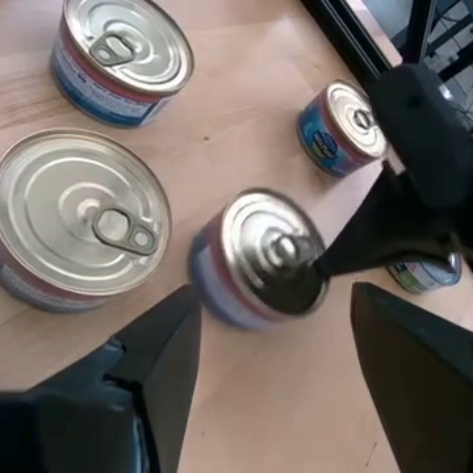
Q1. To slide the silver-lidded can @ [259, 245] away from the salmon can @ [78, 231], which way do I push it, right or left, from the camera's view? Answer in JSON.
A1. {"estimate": "right"}

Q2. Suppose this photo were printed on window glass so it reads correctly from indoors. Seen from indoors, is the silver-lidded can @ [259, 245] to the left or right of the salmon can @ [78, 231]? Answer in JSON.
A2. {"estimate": "right"}

